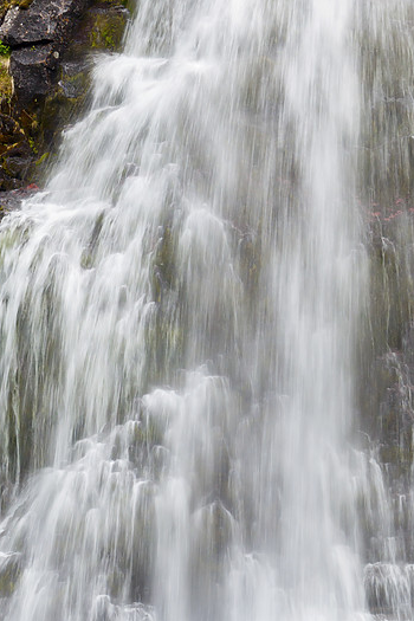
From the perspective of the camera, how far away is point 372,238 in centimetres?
1145

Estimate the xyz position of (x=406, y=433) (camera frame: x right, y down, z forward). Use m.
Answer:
(2.91, 1.79, 10.28)

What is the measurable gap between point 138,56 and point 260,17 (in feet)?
8.19

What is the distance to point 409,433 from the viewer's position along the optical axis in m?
10.3

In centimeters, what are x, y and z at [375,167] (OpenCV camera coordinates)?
(285, -239, 1206)

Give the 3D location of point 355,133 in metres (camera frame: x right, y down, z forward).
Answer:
(2.58, -3.05, 12.45)

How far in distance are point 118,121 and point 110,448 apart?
6.15 meters

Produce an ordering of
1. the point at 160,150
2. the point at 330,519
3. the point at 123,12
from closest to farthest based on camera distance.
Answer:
the point at 330,519
the point at 160,150
the point at 123,12

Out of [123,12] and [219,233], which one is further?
[123,12]

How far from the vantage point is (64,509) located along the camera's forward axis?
32.6 ft

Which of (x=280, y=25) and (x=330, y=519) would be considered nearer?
(x=330, y=519)

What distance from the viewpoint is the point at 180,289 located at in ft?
36.8

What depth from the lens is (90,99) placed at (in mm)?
13877

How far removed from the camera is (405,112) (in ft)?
40.9

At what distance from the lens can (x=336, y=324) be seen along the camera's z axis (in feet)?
36.1

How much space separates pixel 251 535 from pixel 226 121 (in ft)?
23.3

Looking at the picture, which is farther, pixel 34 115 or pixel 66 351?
pixel 34 115

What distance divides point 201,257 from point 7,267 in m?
3.00

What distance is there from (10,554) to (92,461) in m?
1.58

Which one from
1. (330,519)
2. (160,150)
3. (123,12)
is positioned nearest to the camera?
(330,519)

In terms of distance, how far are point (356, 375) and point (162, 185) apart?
14.9 feet

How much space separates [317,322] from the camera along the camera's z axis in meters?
11.0

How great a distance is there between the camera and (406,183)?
1180 cm
